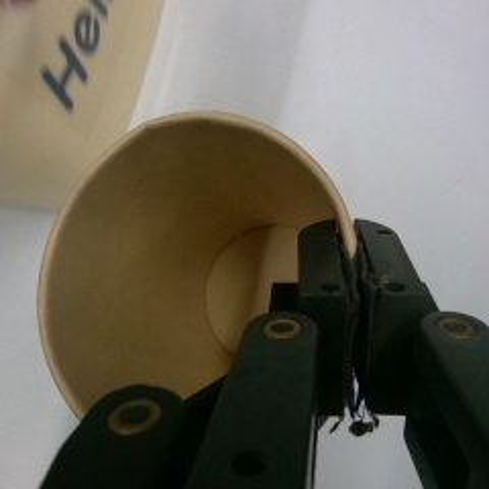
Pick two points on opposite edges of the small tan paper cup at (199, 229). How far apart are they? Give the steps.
Physical size ≈ 7.0 cm
Endpoints: (51, 368), (292, 143)
Size in the image = sqrt((292 - 51)^2 + (368 - 143)^2) = 330 px
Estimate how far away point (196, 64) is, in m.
0.211
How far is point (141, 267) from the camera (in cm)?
13.9
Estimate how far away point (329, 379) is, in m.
0.079
